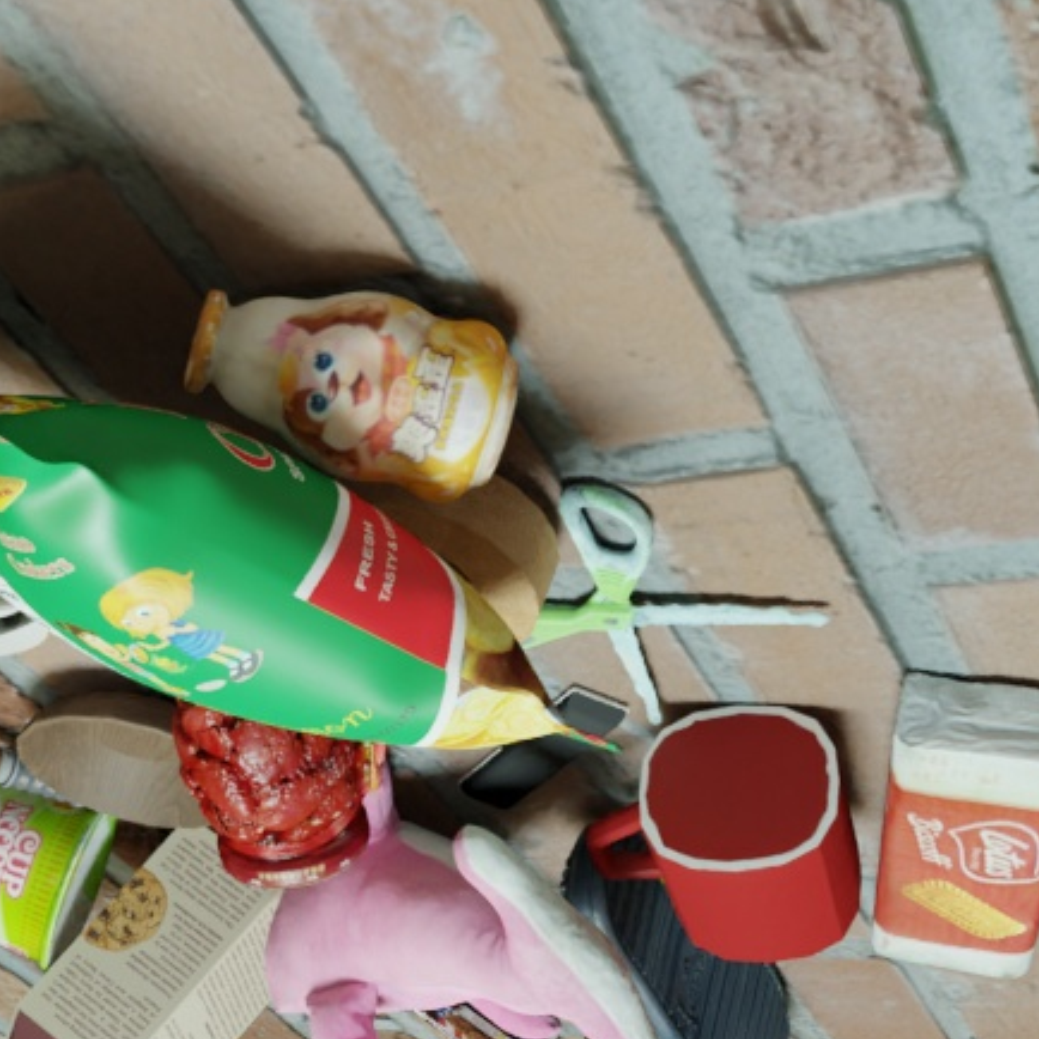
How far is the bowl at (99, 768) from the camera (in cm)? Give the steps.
Opposite edges: (17, 739), (206, 823)
Actual span ≈ 10.2 cm
Apparent span = √((206 − 17)² + (823 − 739)²) = 207 px
Focal length ≈ 2200 px
Depth = focal length × actual span / apparent span = 2200 × 10.2 / 207 = 108.4 cm
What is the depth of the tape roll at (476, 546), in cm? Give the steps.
Opposite edges: (354, 484), (526, 638)
Actual span ≈ 8.9 cm
Apparent span = √((526 − 354)² + (638 − 484)²) = 231 px
Depth = focal length × actual span / apparent span = 2200 × 8.9 / 231 = 84.8 cm
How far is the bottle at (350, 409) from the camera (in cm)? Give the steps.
Opposite edges: (191, 337), (510, 424)
Actual span ≈ 11.1 cm
Apparent span = √((510 − 191)² + (424 − 337)²) = 331 px
Depth = focal length × actual span / apparent span = 2200 × 11.1 / 331 = 73.8 cm
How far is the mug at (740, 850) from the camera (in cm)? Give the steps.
Opposite edges: (587, 836), (856, 836)
Actual span ≈ 11.8 cm
Apparent span = 856 − 587 = 269 px
Depth = focal length × actual span / apparent span = 2200 × 11.8 / 269 = 96.5 cm
